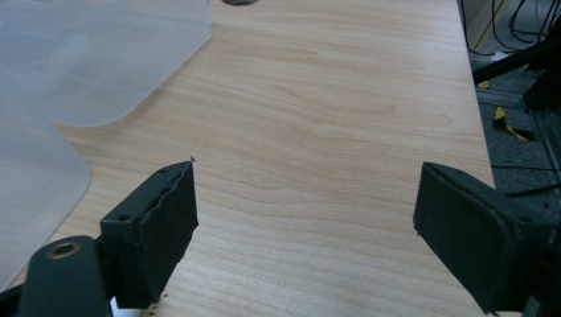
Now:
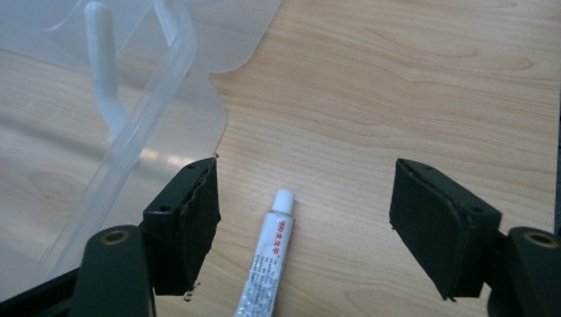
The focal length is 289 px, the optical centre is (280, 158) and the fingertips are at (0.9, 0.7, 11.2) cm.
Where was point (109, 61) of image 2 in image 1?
out of view
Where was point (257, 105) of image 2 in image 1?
[133, 167]
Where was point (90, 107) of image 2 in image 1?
out of view
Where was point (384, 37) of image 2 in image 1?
[294, 94]
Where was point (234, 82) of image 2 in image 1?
[112, 141]
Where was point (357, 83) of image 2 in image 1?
[261, 141]
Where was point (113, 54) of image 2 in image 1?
out of view
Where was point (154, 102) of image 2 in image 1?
out of view
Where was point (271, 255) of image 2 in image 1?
out of view
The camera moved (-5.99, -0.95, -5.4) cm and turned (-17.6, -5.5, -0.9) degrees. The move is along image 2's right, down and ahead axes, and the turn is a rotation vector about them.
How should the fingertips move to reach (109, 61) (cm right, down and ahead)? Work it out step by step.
Match in image 1: out of view, so can't triangulate
Depth by eye ~ 12.8 cm
Right of the camera = (x - centre x) * depth / focal length = (109 - 280) * 12.8 / 289 = -7.6 cm
Down from the camera = (y - centre y) * depth / focal length = (61 - 158) * 12.8 / 289 = -4.3 cm
From the fingertips = (right, down, depth) - fingertips = (-7.6, -4.3, 12.8) - (0.9, 0.7, 11.2) = (-8.5, -5.0, 1.6) cm
Between the fingers? no
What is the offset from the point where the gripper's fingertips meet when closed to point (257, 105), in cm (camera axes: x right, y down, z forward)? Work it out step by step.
Match in image 1: (133, 167)
Lens distortion: small
Corrected for the turn = (133, 167) rotated by (17.6, 5.5, 0.9) degrees = (162, 76)
Disparity in x = 162 - 257 = -95 px
Pixels from centre = 162 - 280 = -118 px
Depth = (focal length * move right - pixels from centre * move ahead) / disparity = (289 * (-5.99) - (-118) * (-5.4)) / (-95) = (-1731.11 - 637.2) / (-95) = -2368.31 / (-95) = 24.9 cm
Right of the camera = (x - centre x) * depth / focal length = (257 - 280) * 24.9 / 289 = -2.0 cm
Down from the camera = (y - centre y) * depth / focal length = (105 - 158) * 24.9 / 289 = -4.6 cm
From the fingertips = (right, down, depth) - fingertips = (-2.0, -4.6, 24.9) - (0.9, 0.7, 11.2) = (-2.9, -5.3, 13.7) cm
Between the fingers? no
